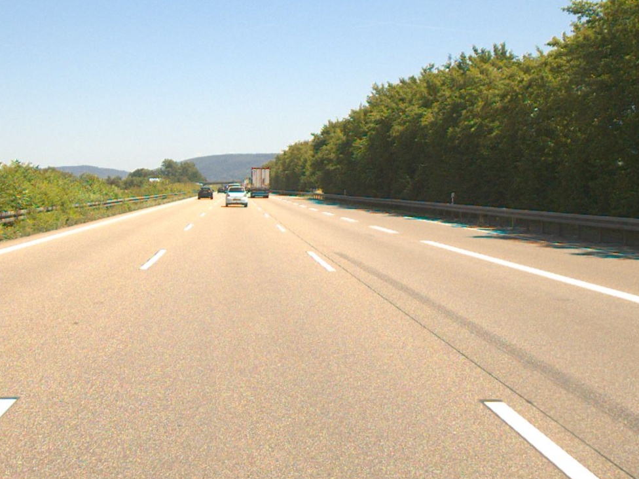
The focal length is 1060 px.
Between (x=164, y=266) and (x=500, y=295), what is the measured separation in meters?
7.23

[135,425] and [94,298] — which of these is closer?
[135,425]

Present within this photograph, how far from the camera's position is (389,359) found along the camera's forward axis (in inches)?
372

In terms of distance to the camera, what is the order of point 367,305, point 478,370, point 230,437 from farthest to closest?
point 367,305, point 478,370, point 230,437

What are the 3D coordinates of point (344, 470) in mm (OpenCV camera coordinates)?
(128, 1180, 5779)

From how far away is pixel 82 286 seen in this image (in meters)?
15.7

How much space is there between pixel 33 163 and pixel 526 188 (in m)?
22.0

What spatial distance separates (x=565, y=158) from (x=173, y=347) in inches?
1396

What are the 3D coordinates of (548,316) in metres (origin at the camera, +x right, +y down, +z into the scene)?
(2.70, 0.86, 12.75)

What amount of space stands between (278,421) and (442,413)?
3.74ft

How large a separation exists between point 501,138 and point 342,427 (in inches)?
1834

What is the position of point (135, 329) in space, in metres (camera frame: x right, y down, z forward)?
(-1.95, 0.91, 11.20)

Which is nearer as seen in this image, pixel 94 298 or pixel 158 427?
pixel 158 427

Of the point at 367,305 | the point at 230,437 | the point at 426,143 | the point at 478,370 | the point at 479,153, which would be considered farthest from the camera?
the point at 426,143

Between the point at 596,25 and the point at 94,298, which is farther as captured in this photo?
the point at 596,25

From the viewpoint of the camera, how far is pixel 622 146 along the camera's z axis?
37703mm

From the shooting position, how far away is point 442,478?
5660 mm

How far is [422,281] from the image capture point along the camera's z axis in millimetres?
17332

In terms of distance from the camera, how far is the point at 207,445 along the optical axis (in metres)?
6.26

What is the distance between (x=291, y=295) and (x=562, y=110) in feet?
89.6

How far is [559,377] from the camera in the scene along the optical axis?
8761 millimetres

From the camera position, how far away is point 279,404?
7.46 metres

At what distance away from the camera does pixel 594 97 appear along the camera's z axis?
36.3 m
